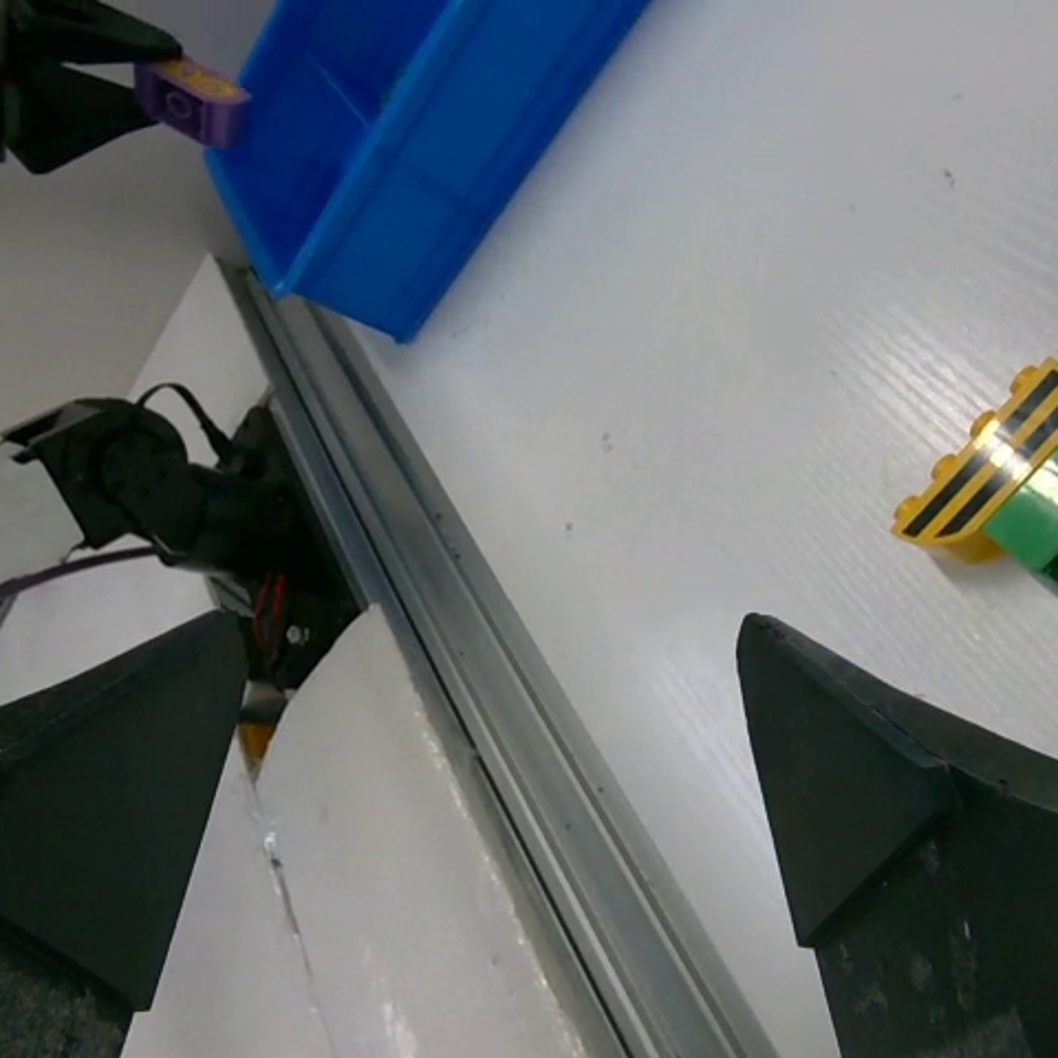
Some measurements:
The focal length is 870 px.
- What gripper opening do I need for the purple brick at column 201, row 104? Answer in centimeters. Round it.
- Best guess: 3 centimeters.
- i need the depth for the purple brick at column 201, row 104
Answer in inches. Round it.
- I'd estimate 17 inches.
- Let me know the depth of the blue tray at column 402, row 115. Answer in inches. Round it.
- 16 inches.
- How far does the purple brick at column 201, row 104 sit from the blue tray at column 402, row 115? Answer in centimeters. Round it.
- Looks like 11 centimeters.
